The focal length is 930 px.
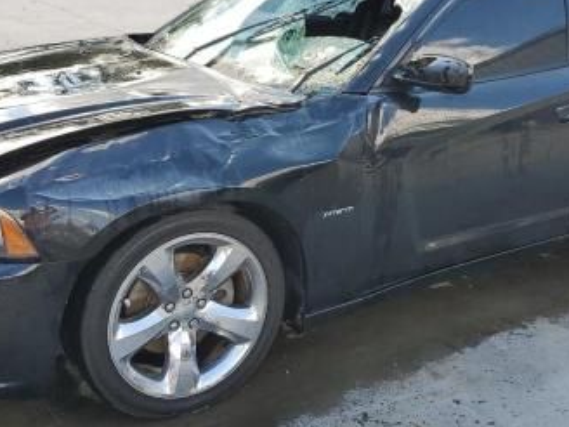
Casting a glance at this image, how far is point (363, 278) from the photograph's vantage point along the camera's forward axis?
3.59m

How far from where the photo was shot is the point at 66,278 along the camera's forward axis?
9.69 feet

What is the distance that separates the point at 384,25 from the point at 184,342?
4.92 feet

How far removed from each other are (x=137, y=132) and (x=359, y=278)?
1.04 m

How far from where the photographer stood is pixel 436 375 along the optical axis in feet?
12.0

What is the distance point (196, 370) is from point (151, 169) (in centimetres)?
76

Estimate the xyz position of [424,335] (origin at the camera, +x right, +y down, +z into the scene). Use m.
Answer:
(0.60, 0.52, 3.98)

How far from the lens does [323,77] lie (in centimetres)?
359

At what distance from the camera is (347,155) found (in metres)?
3.41

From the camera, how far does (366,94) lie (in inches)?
137

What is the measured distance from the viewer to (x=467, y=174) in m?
3.74

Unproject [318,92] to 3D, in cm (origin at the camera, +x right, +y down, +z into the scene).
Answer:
(13, -45, 348)

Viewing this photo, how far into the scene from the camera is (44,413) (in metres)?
3.37

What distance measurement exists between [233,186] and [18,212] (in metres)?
0.70

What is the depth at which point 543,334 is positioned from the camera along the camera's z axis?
4002 mm

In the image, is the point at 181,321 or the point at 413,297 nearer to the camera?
the point at 181,321

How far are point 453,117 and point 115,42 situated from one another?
1.76 metres

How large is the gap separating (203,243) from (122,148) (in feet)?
1.43

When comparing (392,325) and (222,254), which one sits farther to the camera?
(392,325)

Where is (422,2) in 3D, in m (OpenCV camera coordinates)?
(0.56, -0.85, 3.71)

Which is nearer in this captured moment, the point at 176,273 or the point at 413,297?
the point at 176,273
